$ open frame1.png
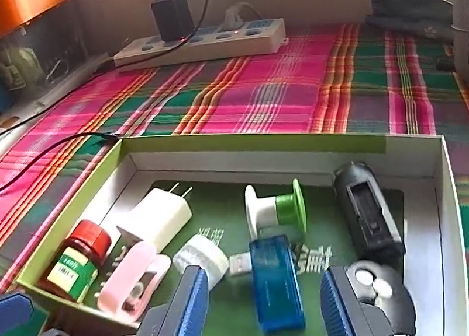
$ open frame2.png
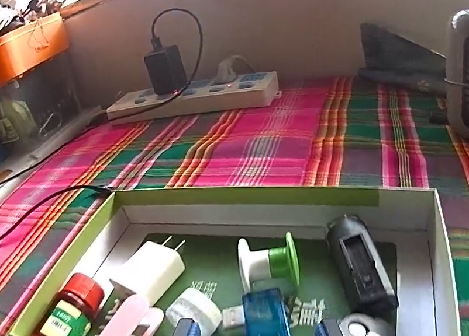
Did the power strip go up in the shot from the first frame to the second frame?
No.

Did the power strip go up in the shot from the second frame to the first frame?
Yes.

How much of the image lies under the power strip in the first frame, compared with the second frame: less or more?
More.

